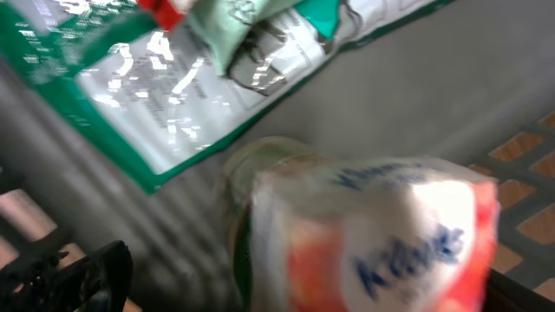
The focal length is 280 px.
How far do the fingertips need to slide left or right to match up with the green packet at pixel (122, 74)?
Answer: 0.073 m to the left
remaining gripper advance to the green packet at pixel (122, 74)?
Answer: 0.064 m
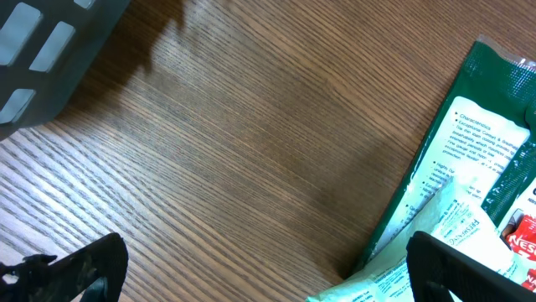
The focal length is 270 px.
How far do the fingertips need to slide left or right to match up with the green packet?
Answer: 0.138 m to the right
remaining gripper advance to the green packet?
Answer: 0.090 m
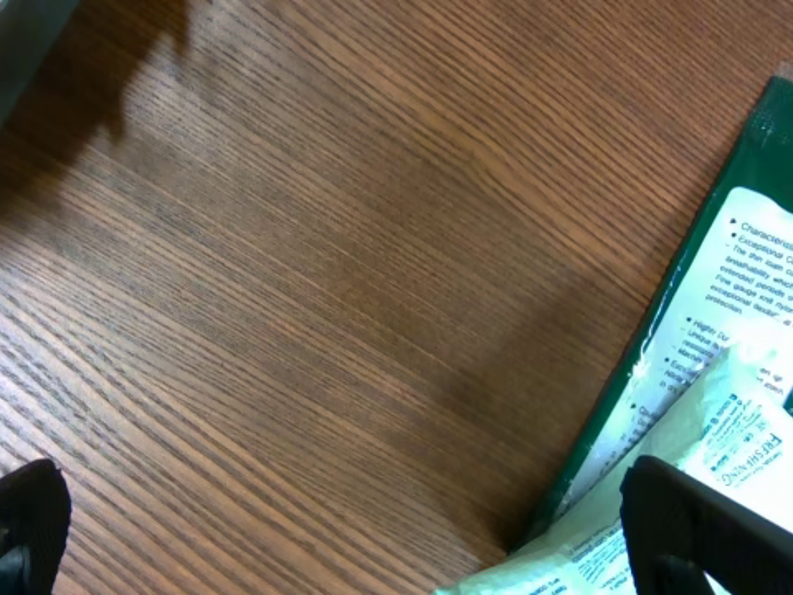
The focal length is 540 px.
How far do the fingertips need to slide left or right to match up with the green packet at pixel (770, 270)?
Answer: 0.138 m to the right
remaining gripper advance to the green packet at pixel (770, 270)?
Answer: 0.089 m
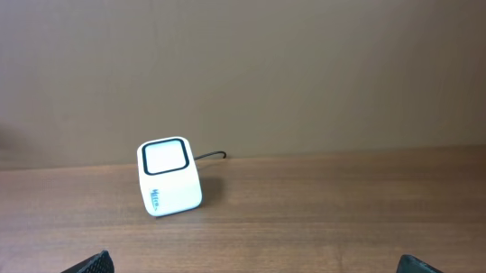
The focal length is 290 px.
How far do the fingertips need to slide left or right to match up with the white scanner?
Answer: 0.131 m to the left
remaining gripper advance to the white scanner?
Answer: 0.321 m
